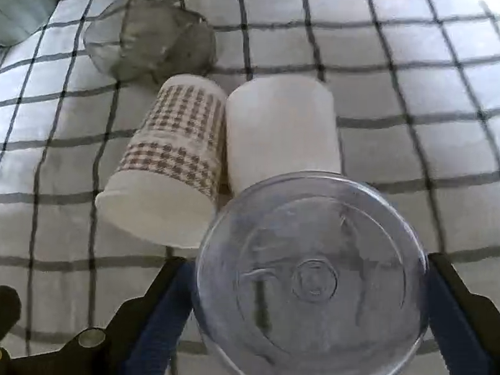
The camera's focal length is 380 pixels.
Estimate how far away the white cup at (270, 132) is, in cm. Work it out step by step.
Actual size ≈ 6.2 cm
Endpoints: (226, 139), (336, 122)
Size in the image = sqrt((336 - 226)^2 + (139 - 122)^2) = 111 px
Depth = focal length * actual size / size in the image = 380 * 6.2 / 111 = 21.2 cm
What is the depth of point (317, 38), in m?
0.310
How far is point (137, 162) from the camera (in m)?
0.187
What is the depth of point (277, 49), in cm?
30.4
